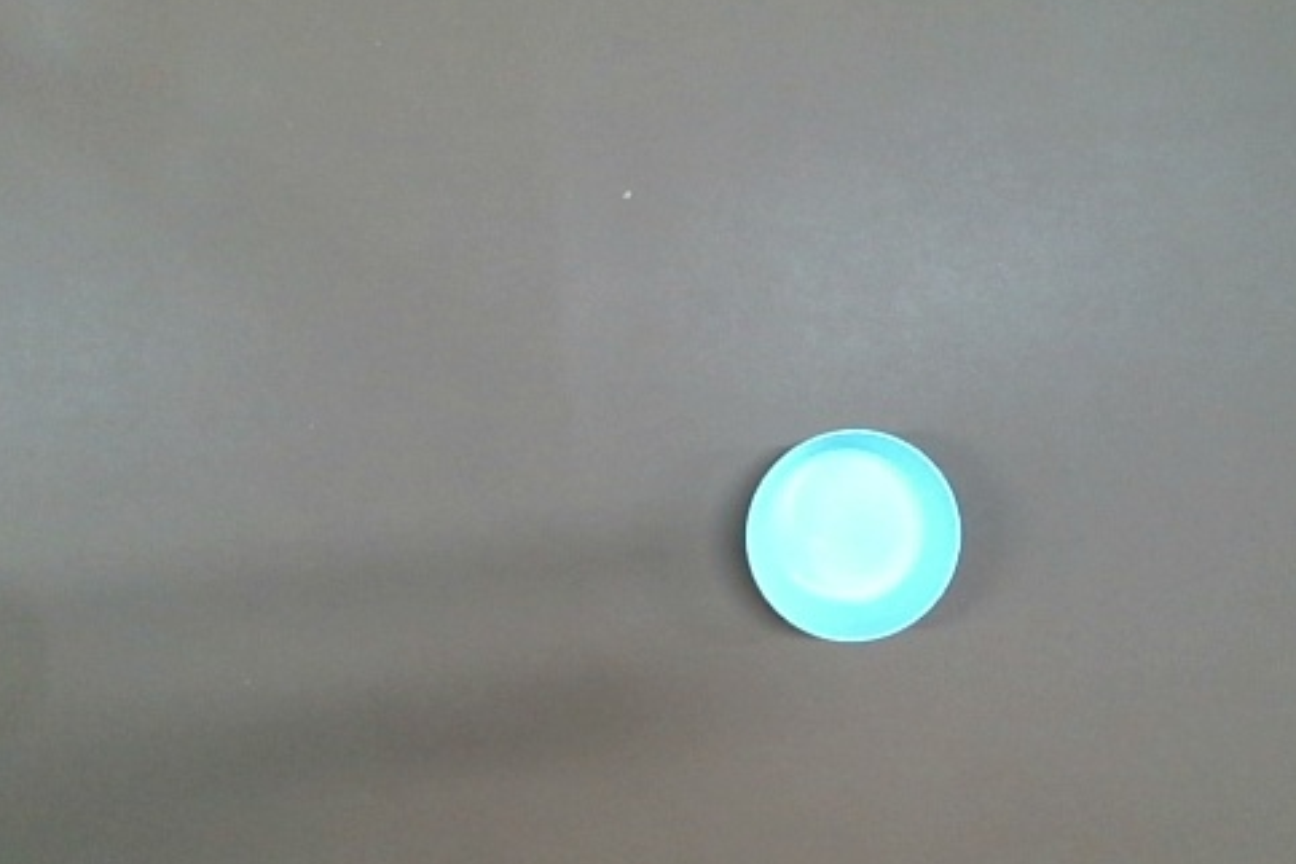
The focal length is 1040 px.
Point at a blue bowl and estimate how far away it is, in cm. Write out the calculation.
Pixel: (854, 513)
Endpoints: (747, 535), (959, 535)
Size in pixels = 959 - 747 = 212 px
Real size: about 12.0 cm
Depth = focal length * real size / size in pixels = 1040 * 12.0 / 212 = 58.9 cm
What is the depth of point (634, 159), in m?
0.596
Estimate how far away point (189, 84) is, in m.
0.597
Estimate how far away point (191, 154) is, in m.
0.602
